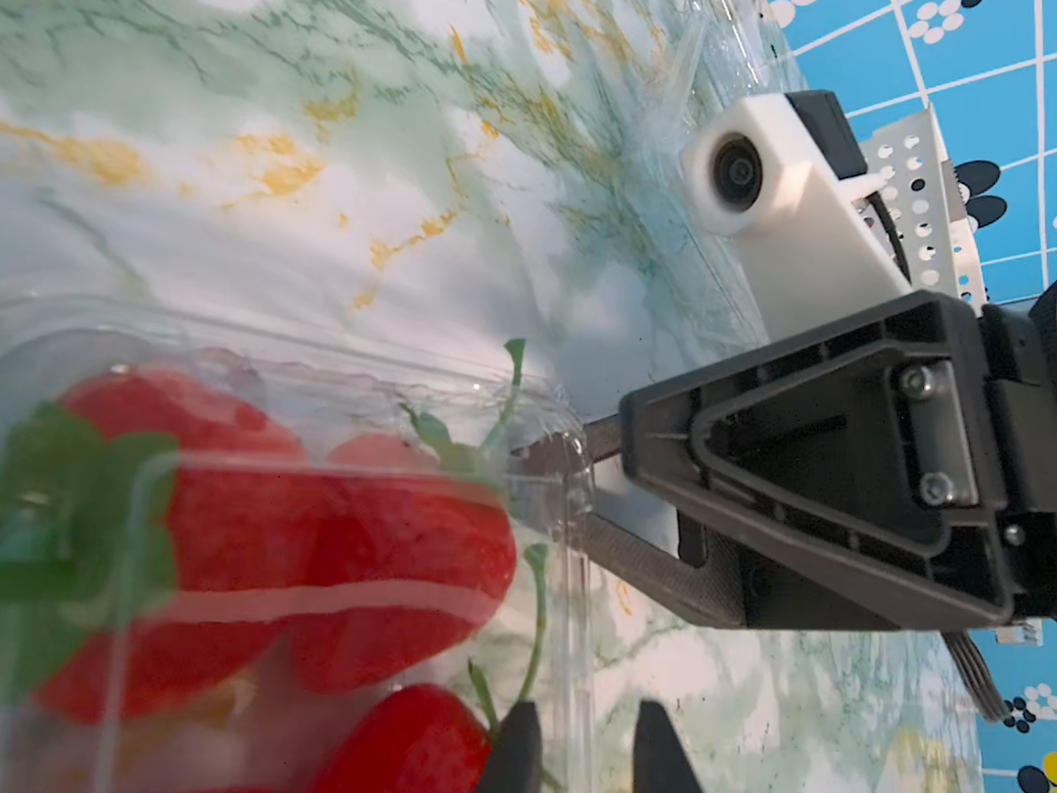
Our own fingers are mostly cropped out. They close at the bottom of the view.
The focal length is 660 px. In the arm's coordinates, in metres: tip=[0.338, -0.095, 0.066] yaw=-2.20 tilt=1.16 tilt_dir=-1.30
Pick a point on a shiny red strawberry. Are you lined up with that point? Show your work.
Shiny red strawberry: at (447, 583)
Where the gripper would land if lowered vertically: (366, 713)
Gap right in the picture ≈ 0.009 m
Gap up in the picture ≈ 0.021 m
Picture right, in the arm's axes = (cos(yaw), sin(yaw)) = (cos(-2.20), sin(-2.20)) = (-0.589, -0.808)
Picture up, in the arm's axes = (-sin(yaw), cos(yaw)) = (0.808, -0.589)
Move = gap right * picture right + gap up * picture up = 0.009 * (-0.589, -0.808) + 0.021 * (0.808, -0.589) = (0.012, -0.020) m
New position = tip + move = (0.338, -0.095) + (0.012, -0.020) = (0.350, -0.115) m
Length of the move = sqrt(0.012^2 + (-0.020)^2) = 0.023 m
Lined up (within 0.02 m)? 0.023 >= 0.02, so no
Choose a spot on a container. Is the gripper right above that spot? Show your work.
Container: at (49, 729)
Where the gripper would land if lowered vertically: (366, 713)
Gap right in the picture ≈ -0.048 m
Gap up in the picture ≈ 0.002 m
Picture right, in the arm's axes = (cos(yaw), sin(yaw)) = (cos(-2.20), sin(-2.20)) = (-0.589, -0.808)
Picture up, in the arm's axes = (-sin(yaw), cos(yaw)) = (0.808, -0.589)
Move = gap right * picture right + gap up * picture up = -0.048 * (-0.589, -0.808) + 0.002 * (0.808, -0.589) = (0.030, 0.038) m
New position = tip + move = (0.338, -0.095) + (0.030, 0.038) = (0.368, -0.057) m
Length of the move = sqrt(0.030^2 + 0.038^2) = 0.048 m
Lined up (within 0.02 m)? 0.048 >= 0.02, so no
